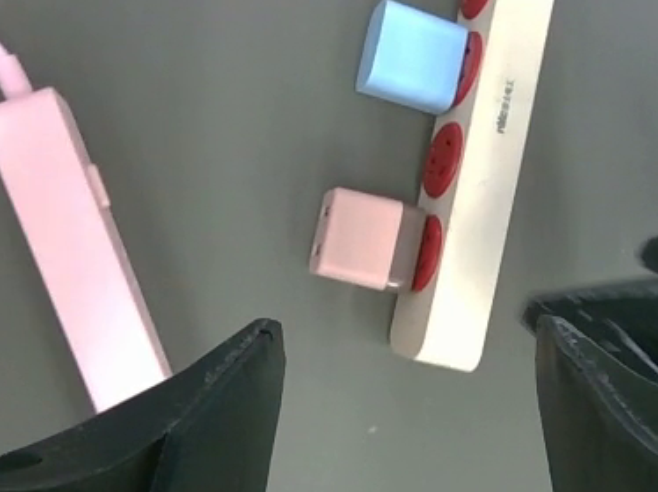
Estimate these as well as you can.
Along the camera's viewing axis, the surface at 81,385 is 30 cm out.
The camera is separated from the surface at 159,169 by 31 cm.
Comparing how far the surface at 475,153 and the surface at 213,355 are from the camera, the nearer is the surface at 213,355.
